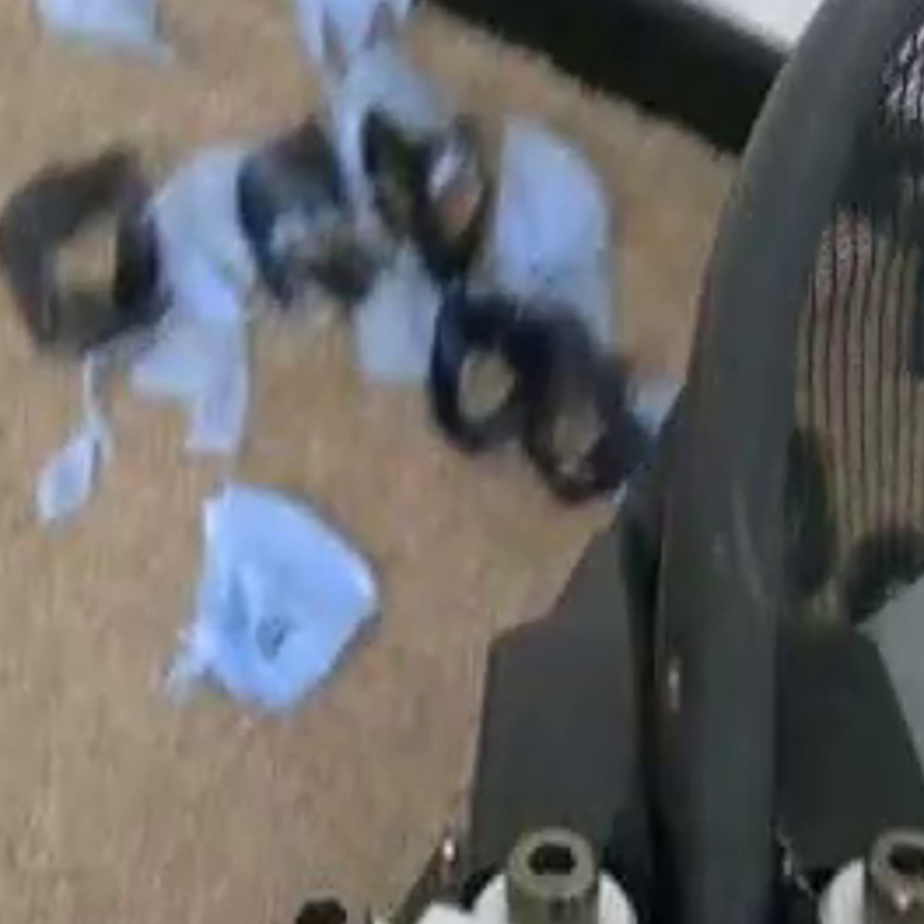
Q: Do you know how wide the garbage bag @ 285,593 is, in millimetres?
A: Just about 55 mm.
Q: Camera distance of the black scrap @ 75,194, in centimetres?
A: That's 39.2 cm.
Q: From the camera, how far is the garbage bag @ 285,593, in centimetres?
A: 38.6 cm, roughly.
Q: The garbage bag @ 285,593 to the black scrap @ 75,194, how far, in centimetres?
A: About 12.8 cm, straight-line.
